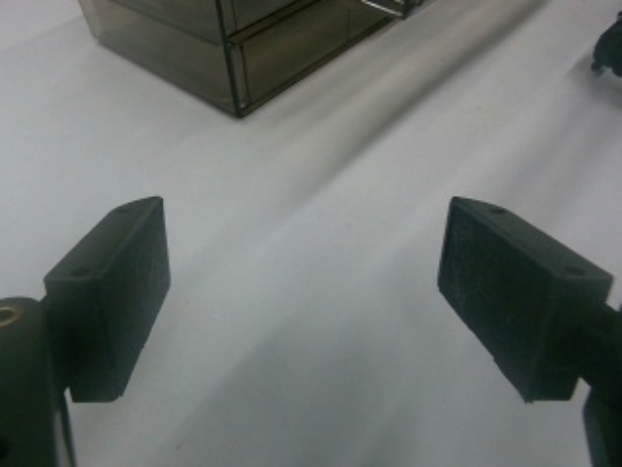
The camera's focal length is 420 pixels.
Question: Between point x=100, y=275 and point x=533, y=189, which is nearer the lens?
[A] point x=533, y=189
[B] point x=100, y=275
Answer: B

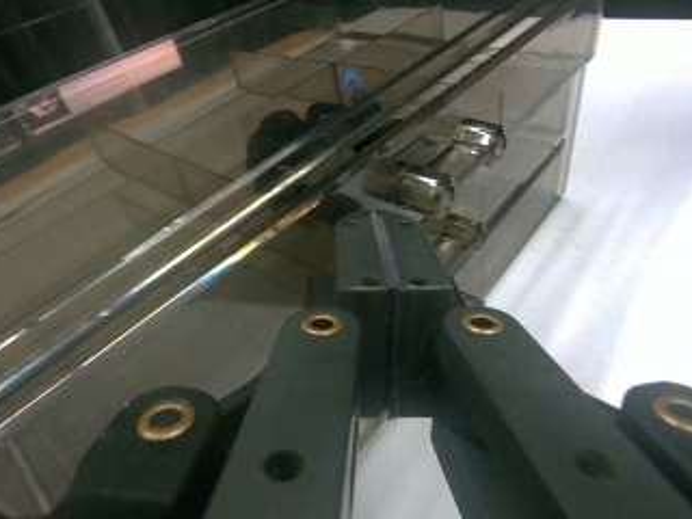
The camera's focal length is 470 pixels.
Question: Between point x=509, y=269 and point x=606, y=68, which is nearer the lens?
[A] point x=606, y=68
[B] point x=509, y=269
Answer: B

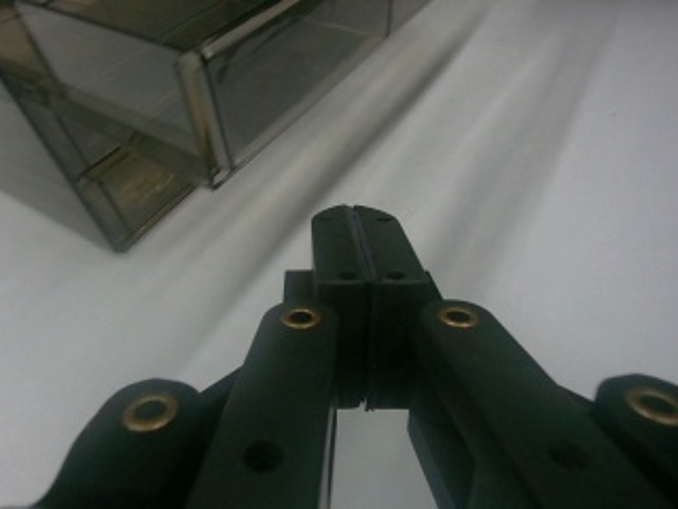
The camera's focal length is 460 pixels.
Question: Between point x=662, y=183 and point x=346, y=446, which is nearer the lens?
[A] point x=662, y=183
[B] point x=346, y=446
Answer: B

